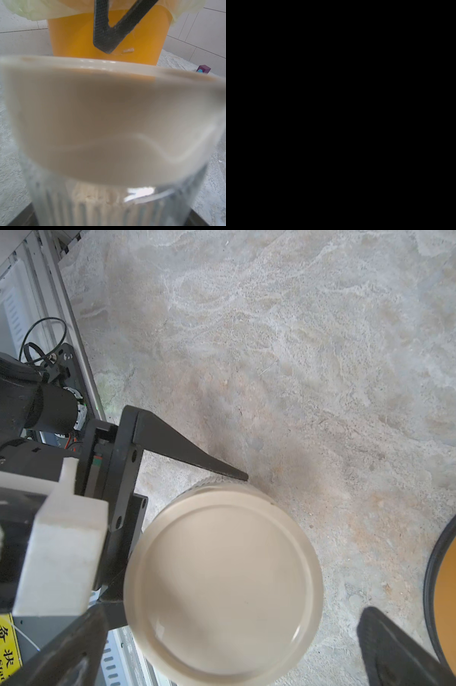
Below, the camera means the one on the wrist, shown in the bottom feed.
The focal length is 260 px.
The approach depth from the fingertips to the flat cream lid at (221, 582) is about 1.5 centimeters.
